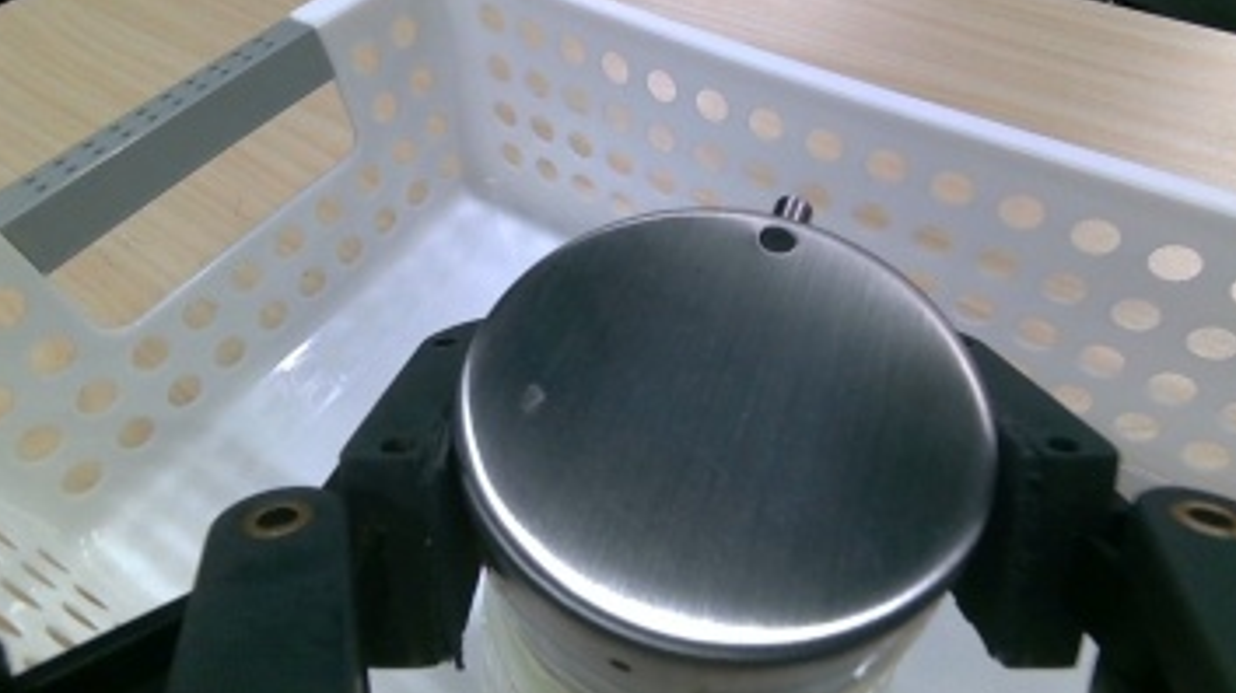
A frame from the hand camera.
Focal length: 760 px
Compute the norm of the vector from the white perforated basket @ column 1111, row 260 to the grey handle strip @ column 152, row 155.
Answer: I'd say 19.8cm.
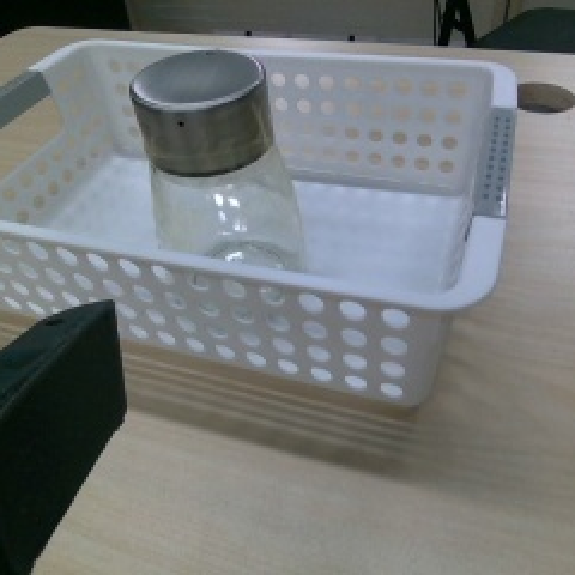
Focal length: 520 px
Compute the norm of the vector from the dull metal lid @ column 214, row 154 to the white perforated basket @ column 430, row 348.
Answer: I'd say 10.2cm.
